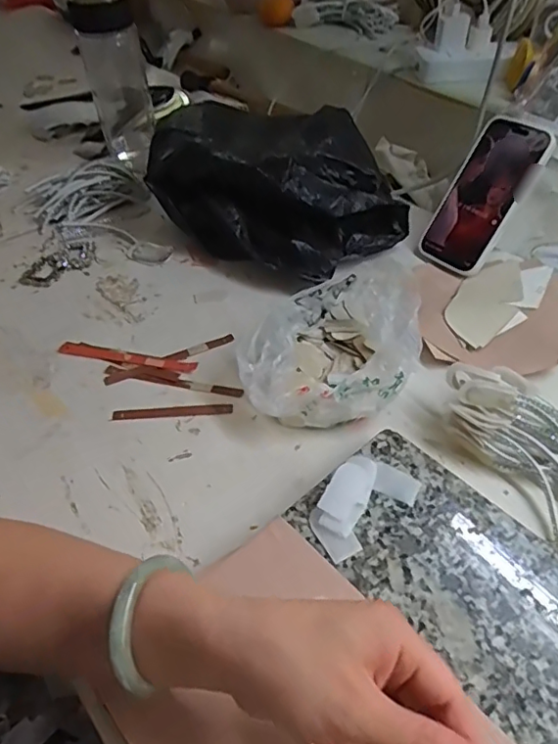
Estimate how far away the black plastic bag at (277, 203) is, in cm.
68.7
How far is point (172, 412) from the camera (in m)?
0.51
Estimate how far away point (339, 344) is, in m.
0.48
